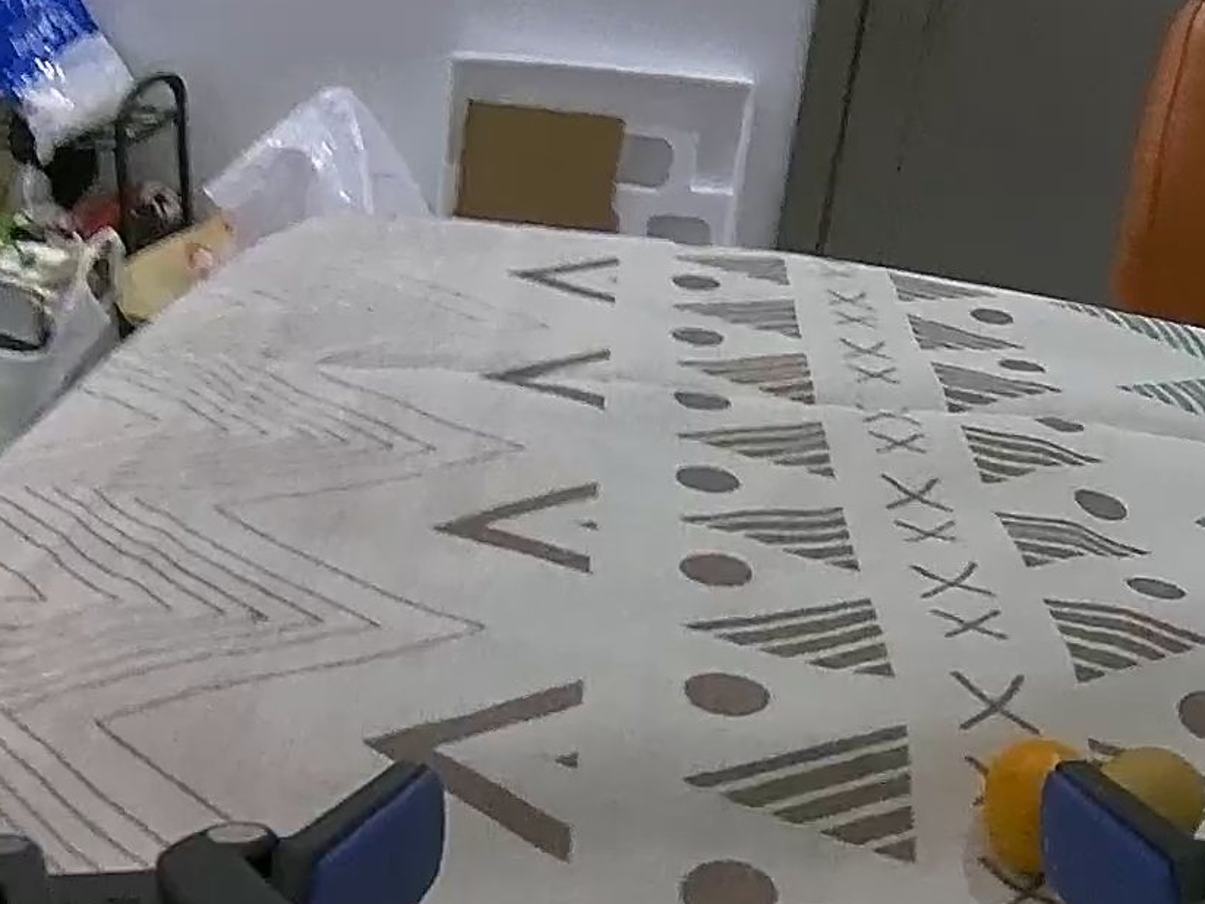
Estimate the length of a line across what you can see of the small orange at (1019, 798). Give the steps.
Actual size: about 2.8 cm
Edge pixels: (999, 862), (1040, 738)
Apparent size = sqrt((1040 - 999)^2 + (862 - 738)^2) = 131 px
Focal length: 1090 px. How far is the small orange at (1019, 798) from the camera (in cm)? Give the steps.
Distance = focal length * actual size / apparent size = 1090 * 2.8 / 131 = 23.3 cm
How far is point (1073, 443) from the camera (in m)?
0.36
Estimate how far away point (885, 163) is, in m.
1.61
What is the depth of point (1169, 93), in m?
0.63
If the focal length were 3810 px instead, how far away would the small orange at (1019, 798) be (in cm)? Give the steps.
Distance = focal length * actual size / apparent size = 3810 * 2.8 / 131 = 81.4 cm
